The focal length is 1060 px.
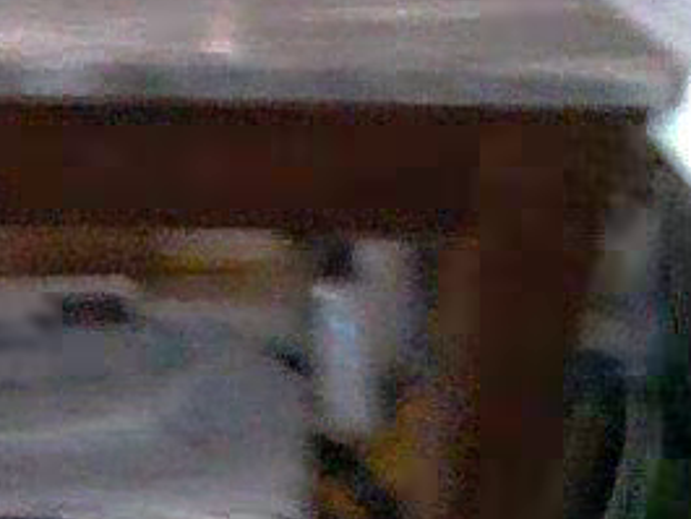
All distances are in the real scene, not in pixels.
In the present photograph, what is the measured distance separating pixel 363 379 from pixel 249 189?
0.575 metres

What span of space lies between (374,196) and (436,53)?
6.6 centimetres

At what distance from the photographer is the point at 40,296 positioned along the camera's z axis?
0.988 meters

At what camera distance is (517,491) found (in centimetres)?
57.1

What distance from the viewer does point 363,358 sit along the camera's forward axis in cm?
100.3

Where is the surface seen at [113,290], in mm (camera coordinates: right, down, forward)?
(-222, 29, 998)

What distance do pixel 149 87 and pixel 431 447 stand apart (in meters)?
0.268

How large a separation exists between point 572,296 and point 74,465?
1.668 feet

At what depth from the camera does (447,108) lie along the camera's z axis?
424mm

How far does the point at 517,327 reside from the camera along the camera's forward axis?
513mm

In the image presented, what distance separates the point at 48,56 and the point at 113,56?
0.026 metres

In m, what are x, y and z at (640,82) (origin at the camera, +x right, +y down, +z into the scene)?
(0.117, -0.072, 0.432)

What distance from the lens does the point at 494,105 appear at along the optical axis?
1.393 ft

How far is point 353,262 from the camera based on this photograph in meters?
1.082

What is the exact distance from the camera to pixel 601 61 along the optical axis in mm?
442

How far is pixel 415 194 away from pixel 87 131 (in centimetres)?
14.3

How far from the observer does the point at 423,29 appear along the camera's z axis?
0.460m

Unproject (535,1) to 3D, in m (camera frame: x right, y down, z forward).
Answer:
(0.091, -0.124, 0.509)
